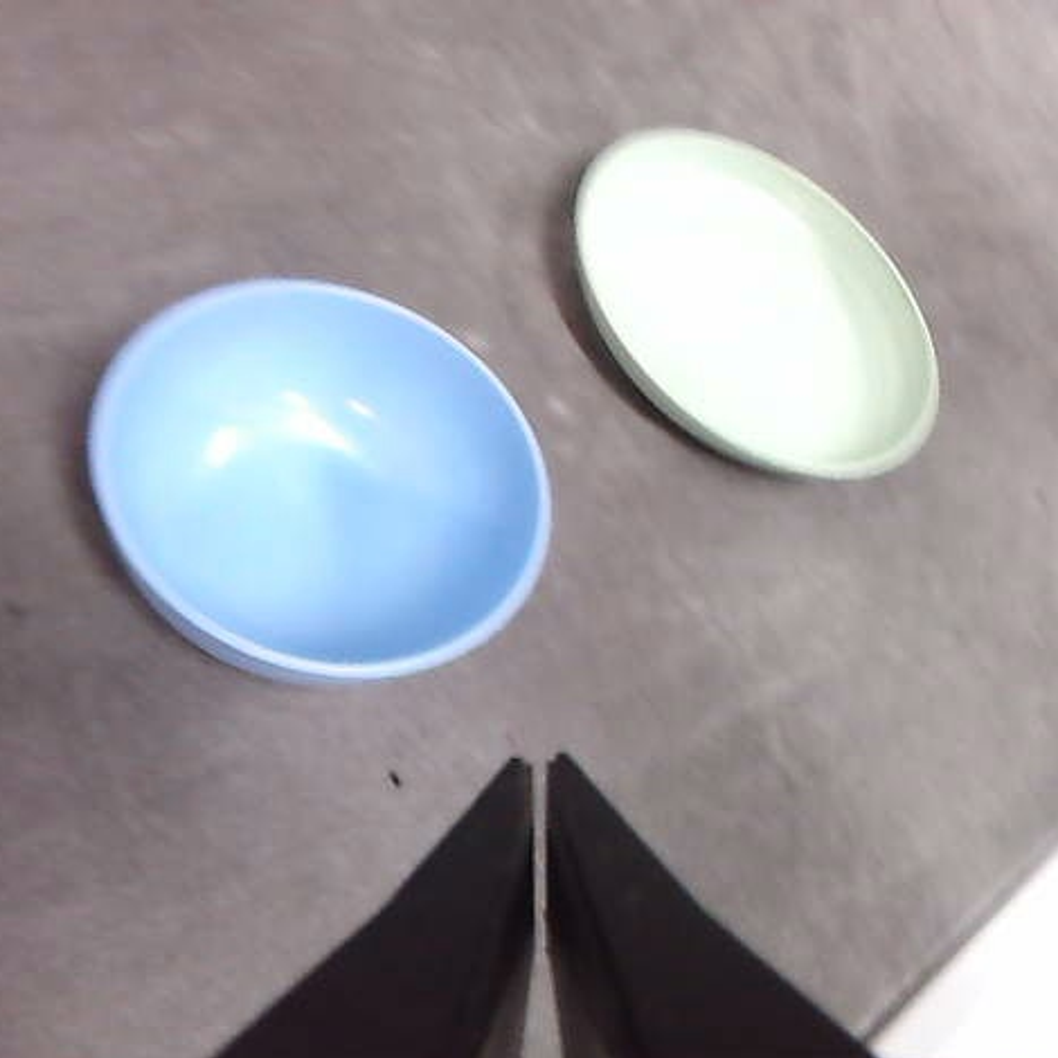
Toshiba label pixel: Not in view
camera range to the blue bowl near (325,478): 353 mm
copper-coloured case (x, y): Not in frame
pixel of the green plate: (755,300)
